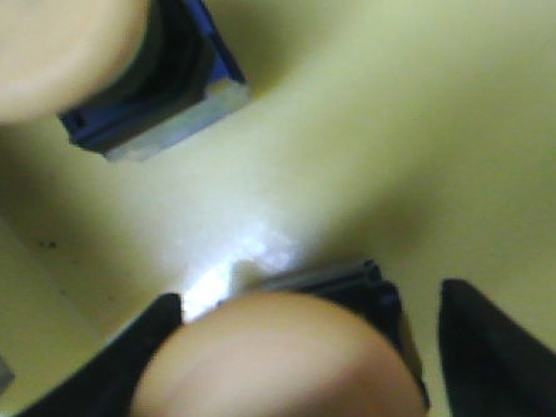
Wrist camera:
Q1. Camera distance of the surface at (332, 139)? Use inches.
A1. About 6.0 inches.

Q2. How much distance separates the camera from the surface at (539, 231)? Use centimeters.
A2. About 14.4 centimeters.

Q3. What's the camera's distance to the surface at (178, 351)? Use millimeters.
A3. About 82 millimeters.

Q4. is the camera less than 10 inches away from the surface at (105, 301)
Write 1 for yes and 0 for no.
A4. 1

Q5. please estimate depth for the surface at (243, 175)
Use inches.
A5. About 6.1 inches.

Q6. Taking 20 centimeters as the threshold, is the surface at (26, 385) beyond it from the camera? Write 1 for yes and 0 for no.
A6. 0

